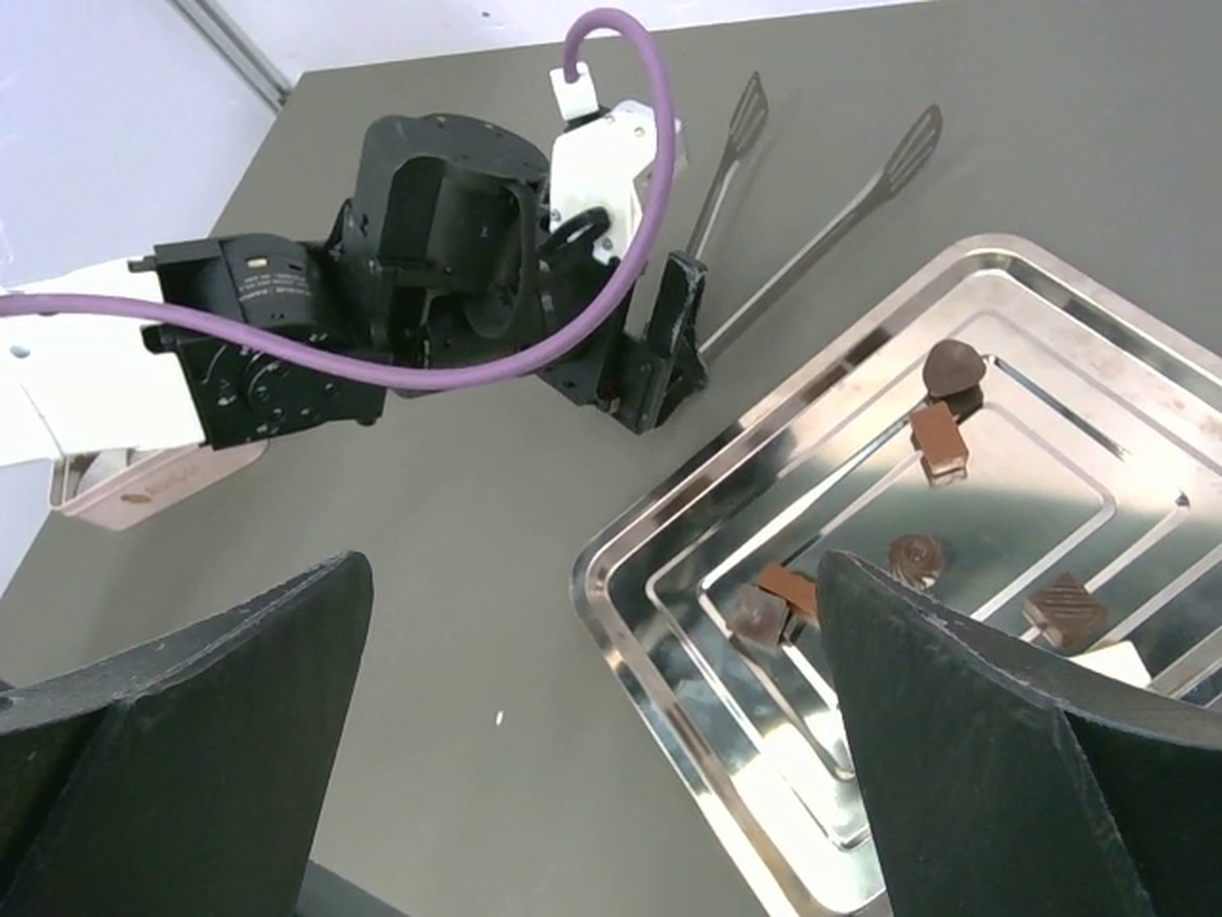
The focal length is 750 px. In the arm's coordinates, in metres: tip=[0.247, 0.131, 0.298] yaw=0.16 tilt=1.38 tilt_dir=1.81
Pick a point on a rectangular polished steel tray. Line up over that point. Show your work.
Rectangular polished steel tray: at (1093, 482)
Spot straight below the gripper: (798, 751)
Error right in the picture ≈ 0.166 m
Error up in the picture ≈ 0.122 m
Picture right, in the arm's axes = (cos(yaw), sin(yaw)) = (cos(0.16), sin(0.16)) = (0.987, 0.159)
Picture up, in the arm's axes = (-sin(yaw), cos(yaw)) = (-0.159, 0.987)
Move = error right · picture right + error up · picture up = 0.166 · (0.987, 0.159) + 0.122 · (-0.159, 0.987) = (0.144, 0.147) m
Target = tip + move = (0.247, 0.131) + (0.144, 0.147) = (0.391, 0.278) m
Length of the move = √(0.144² + 0.147²) = 0.206 m
Lined up before moving (within 0.02 m)? 0.206 ≥ 0.02, so no
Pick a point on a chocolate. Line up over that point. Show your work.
Chocolate: at (919, 562)
Spot straight below the gripper: (798, 751)
Error right in the picture ≈ 0.074 m
Error up in the picture ≈ 0.086 m
Picture right, in the arm's axes = (cos(yaw), sin(yaw)) = (cos(0.16), sin(0.16)) = (0.987, 0.159)
Picture up, in the arm's axes = (-sin(yaw), cos(yaw)) = (-0.159, 0.987)
Move = error right · picture right + error up · picture up = 0.074 · (0.987, 0.159) + 0.086 · (-0.159, 0.987) = (0.059, 0.097) m
Target = tip + move = (0.247, 0.131) + (0.059, 0.097) = (0.306, 0.228) m
Length of the move = √(0.059² + 0.097²) = 0.114 m
Lined up before moving (within 0.02 m)? 0.114 ≥ 0.02, so no
